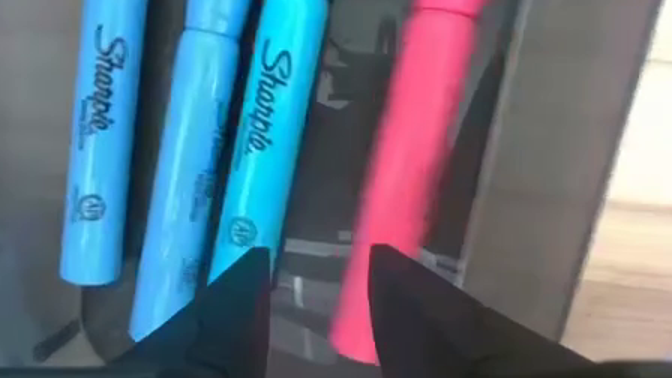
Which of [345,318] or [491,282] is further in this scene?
[491,282]

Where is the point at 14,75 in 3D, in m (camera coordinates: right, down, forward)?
(-0.110, -0.039, 0.152)

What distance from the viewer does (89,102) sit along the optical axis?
13.1cm

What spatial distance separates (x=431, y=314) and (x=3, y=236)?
16.0 centimetres

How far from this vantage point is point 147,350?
59 millimetres

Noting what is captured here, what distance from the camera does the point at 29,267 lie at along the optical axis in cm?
16.2

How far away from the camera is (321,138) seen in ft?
0.475

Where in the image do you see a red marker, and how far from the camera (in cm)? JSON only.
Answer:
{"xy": [429, 89], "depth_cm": 11.8}

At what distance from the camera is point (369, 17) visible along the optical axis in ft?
0.451

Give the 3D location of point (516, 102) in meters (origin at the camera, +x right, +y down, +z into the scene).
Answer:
(0.049, -0.024, 0.141)

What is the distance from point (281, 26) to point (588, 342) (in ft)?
0.422

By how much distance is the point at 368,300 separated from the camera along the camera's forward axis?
0.104 m

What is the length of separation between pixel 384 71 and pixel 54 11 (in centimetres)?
10.8

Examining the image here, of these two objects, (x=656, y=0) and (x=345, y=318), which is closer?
(x=345, y=318)

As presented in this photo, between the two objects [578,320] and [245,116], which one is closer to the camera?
[245,116]

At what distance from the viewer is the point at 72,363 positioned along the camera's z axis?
162 millimetres

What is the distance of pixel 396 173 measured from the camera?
0.390 ft
